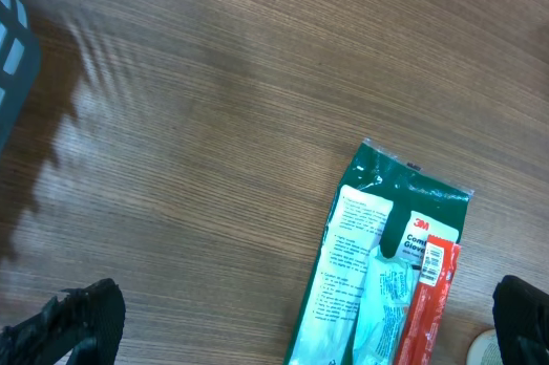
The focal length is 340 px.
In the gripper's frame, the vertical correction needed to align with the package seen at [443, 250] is 13.2 cm down.
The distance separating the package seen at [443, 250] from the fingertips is 26.0 cm.
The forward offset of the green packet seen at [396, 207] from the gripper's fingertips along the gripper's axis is 20.0 cm.
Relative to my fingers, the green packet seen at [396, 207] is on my right.
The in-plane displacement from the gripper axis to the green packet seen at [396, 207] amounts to 7.3 cm right and 9.1 cm down.
